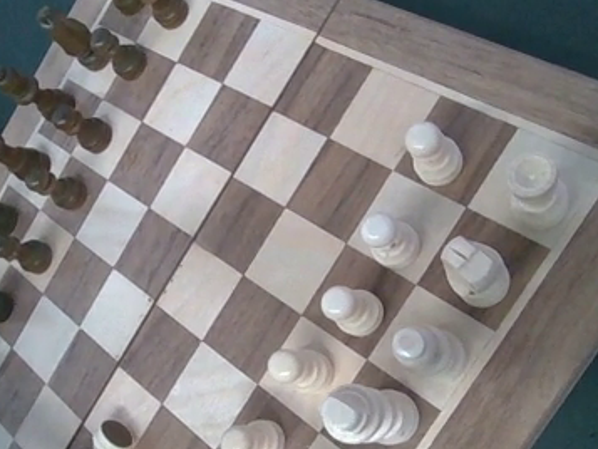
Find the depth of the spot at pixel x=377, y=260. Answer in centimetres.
22.8 centimetres or so.
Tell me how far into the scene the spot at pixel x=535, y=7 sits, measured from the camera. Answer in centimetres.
Approximately 26.4 centimetres.
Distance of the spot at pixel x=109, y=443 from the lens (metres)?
It's 0.244 metres away.
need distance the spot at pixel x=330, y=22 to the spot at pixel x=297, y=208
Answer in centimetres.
roughly 7.6 centimetres
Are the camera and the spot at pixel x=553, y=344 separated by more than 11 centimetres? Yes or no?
yes
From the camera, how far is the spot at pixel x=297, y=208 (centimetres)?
Maybe 25.2 centimetres.
